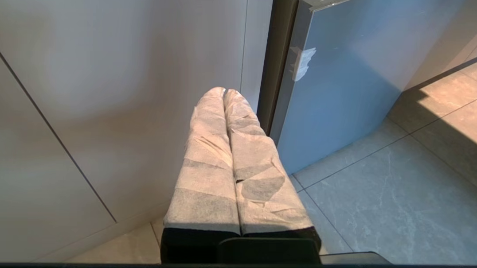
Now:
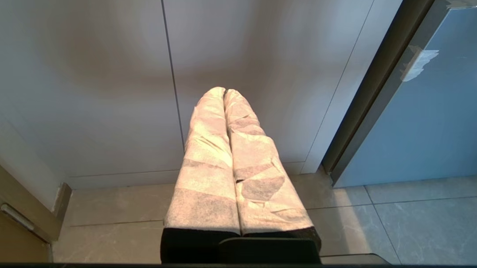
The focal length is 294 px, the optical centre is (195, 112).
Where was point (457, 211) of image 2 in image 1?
[368, 169]
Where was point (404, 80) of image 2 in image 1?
[295, 80]
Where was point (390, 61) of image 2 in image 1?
[279, 64]
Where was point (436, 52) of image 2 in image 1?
[314, 49]
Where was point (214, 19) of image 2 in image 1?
[84, 73]
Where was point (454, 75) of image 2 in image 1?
[334, 63]
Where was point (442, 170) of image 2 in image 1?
[348, 138]
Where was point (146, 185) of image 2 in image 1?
[76, 255]
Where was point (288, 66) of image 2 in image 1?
[185, 94]
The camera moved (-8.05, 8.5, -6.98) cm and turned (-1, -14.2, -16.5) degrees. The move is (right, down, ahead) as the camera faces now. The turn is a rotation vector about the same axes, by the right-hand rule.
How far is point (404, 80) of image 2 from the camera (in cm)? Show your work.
Same point in image 1: (295, 80)
Lens distortion: small
Without the rotation = (295, 80) rotated by (1, 14.2, 16.5) degrees = (392, 115)
Shift in y = 115 - 80 = 35 px
Pixels from centre = 115 - 112 = 3 px
Depth = (focal length * move down - pixels from centre * move ahead) / shift = (294 * 8.5 - 3 * (-6.98)) / 35 = (2499 - (-20.94)) / 35 = 2519.94 / 35 = 72.0 cm
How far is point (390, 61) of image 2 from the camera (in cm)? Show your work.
Same point in image 1: (279, 64)
Lens distortion: small
Without the rotation = (279, 64) rotated by (1, 14.2, 16.5) degrees = (378, 93)
Shift in y = 93 - 61 = 32 px
Pixels from centre = 93 - 112 = -19 px
Depth = (focal length * move down - pixels from centre * move ahead) / shift = (294 * 8.5 - (-19) * (-6.98)) / 32 = (2499 - 132.62) / 32 = 2366.38 / 32 = 73.9 cm
